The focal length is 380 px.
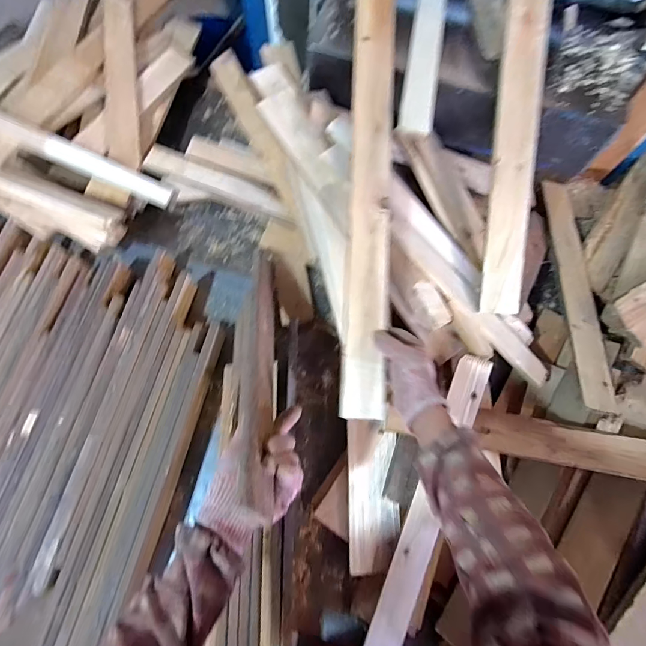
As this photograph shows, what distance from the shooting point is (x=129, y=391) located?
2.053ft

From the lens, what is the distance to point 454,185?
0.67m

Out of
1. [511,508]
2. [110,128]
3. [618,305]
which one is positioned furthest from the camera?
[110,128]

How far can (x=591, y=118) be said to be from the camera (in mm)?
580

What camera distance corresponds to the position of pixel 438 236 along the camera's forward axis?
65.0 cm

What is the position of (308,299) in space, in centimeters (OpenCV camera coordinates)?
(-2.7, -4.6, 73.0)

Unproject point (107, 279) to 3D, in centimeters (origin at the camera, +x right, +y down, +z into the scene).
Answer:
(-38.6, -7.9, 69.6)

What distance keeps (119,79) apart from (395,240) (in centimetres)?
64.8

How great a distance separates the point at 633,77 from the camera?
2.001 ft

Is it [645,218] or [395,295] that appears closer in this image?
[395,295]

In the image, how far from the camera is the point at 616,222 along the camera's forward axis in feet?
2.50

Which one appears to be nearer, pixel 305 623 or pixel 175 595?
pixel 175 595

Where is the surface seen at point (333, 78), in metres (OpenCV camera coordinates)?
(0.019, -0.420, 0.643)

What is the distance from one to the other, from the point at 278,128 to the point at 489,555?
2.224ft

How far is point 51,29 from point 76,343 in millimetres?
759

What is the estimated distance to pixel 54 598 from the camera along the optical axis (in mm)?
534

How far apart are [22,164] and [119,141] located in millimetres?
206

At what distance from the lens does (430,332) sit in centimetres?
60.6

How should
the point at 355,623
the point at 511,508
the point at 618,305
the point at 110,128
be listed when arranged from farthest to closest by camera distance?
the point at 110,128
the point at 618,305
the point at 355,623
the point at 511,508

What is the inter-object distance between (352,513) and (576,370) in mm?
436

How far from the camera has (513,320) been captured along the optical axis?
0.64 meters

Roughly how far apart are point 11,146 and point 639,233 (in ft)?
3.96

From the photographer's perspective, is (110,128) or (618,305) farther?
(110,128)
